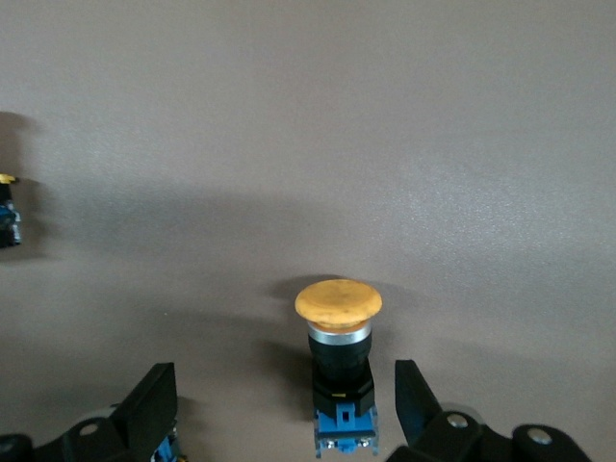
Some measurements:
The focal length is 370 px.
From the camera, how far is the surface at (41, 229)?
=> 19.9 cm
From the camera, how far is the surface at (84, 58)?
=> 19.5 cm
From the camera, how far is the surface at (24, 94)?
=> 19.6 cm
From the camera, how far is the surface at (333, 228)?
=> 19.7 cm
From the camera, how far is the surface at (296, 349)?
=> 20.0 cm
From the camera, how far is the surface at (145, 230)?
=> 19.8 cm
